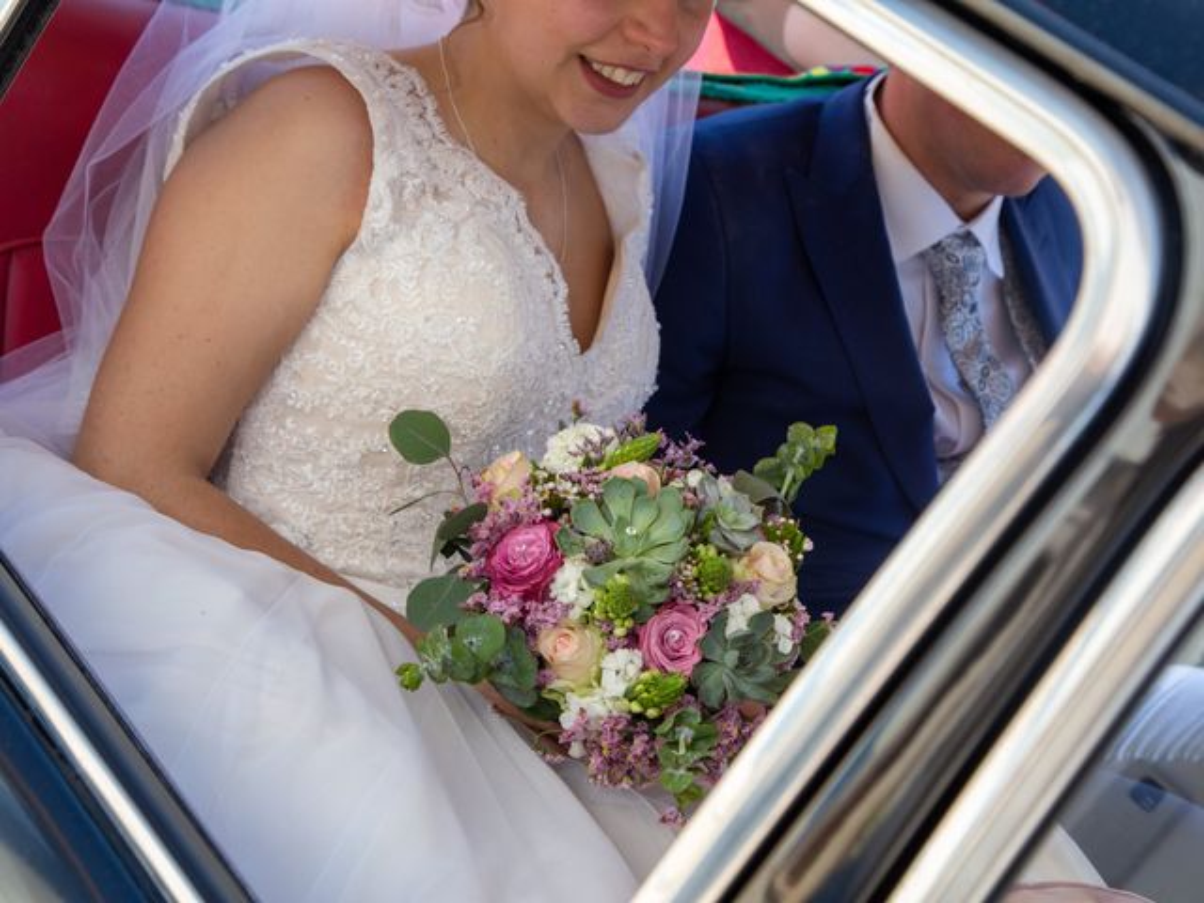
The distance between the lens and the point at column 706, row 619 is 153.5 cm.
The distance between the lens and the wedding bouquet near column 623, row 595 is 151.5 cm.
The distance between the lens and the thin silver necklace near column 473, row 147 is 185.3 cm.
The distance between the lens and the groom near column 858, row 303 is 209.9 cm.
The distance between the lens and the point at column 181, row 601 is 155.3 cm.
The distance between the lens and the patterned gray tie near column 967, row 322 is 214.8 cm.
